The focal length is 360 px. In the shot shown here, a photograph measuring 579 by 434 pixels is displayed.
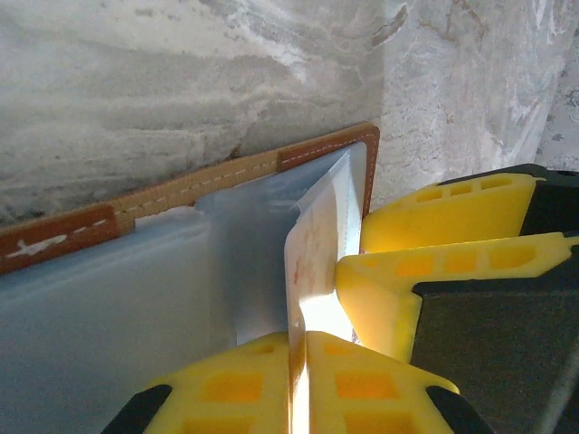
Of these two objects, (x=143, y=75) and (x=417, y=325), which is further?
(x=417, y=325)

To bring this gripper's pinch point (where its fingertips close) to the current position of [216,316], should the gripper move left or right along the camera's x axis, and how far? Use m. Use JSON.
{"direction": "left", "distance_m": 0.019}

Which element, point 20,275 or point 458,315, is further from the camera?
point 458,315

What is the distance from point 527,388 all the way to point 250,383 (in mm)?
64

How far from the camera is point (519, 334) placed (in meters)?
0.076

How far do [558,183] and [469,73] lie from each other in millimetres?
106

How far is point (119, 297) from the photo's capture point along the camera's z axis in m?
0.065

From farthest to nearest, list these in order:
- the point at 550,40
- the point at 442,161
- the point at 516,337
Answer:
the point at 550,40, the point at 442,161, the point at 516,337

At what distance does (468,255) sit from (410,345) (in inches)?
1.10

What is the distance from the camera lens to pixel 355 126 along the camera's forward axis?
0.124 meters

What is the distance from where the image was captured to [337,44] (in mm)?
104

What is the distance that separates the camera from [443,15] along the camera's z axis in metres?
0.150

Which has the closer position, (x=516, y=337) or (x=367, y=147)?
(x=516, y=337)

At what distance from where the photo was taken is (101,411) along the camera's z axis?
0.068m

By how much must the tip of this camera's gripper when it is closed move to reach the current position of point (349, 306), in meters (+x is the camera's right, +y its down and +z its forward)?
(0.016, -0.007, 0.018)

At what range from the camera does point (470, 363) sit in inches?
3.31

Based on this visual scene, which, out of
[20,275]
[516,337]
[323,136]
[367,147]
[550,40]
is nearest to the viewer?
[20,275]

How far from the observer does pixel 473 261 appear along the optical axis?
0.090m

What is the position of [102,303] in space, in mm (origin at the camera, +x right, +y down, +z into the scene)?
(-34, 15, 63)

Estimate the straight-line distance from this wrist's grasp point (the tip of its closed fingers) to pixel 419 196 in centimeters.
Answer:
8.3

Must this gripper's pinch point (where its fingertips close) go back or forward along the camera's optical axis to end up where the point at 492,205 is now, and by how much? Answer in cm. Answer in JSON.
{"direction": "forward", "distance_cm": 3.3}

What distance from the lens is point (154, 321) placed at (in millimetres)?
71

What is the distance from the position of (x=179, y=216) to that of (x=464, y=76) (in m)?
0.183

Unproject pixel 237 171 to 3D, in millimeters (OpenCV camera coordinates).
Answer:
(-14, -11, 85)

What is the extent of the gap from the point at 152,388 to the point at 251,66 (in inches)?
2.78

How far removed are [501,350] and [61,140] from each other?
0.322ft

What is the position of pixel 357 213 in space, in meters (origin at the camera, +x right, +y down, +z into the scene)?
(0.024, -0.001, 0.135)
